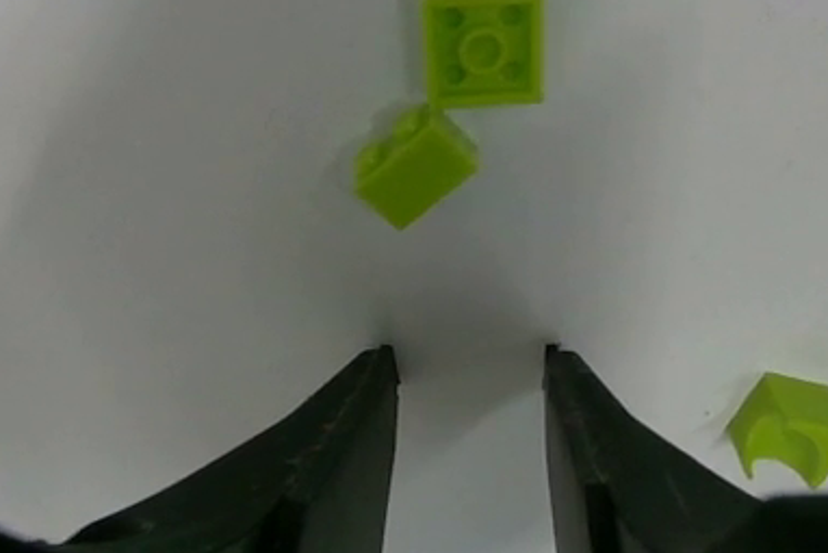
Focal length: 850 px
**Question:** How far back from the lens is the lime brick located at (406, 172)? Round it. Use a full sentence.
**Answer:** The lime brick located at (406, 172) is at a depth of 12 centimetres.

**Question:** How far back from the lens is the lime-green lego located at (484, 33)? Round it. Use a full sentence.
**Answer:** The lime-green lego located at (484, 33) is at a depth of 11 centimetres.

**Question:** How much is the width of the lime brick located at (406, 172)? Round it. Tell me briefly.
**Answer:** The lime brick located at (406, 172) is roughly 1 centimetre across.

**Question:** Please estimate how far the lime brick located at (406, 172) lies from the lime-green lego located at (484, 33). Round it. Use a full sentence.
**Answer:** The distance separating the lime brick located at (406, 172) and the lime-green lego located at (484, 33) is roughly 2 centimetres.

